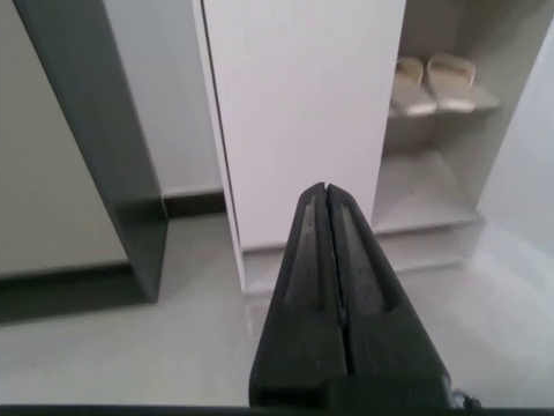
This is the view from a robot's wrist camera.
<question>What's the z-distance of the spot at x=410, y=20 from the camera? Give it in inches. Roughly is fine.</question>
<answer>about 25 inches</answer>
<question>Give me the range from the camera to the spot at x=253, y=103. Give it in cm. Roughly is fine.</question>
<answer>about 45 centimetres</answer>
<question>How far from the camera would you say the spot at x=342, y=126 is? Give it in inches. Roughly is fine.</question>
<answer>about 19 inches</answer>
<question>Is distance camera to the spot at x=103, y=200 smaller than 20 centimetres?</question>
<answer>no</answer>
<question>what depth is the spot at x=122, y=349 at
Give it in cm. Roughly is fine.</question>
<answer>about 61 centimetres</answer>
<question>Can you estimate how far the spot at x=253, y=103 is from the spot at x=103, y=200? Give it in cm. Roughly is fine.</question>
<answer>about 24 centimetres</answer>
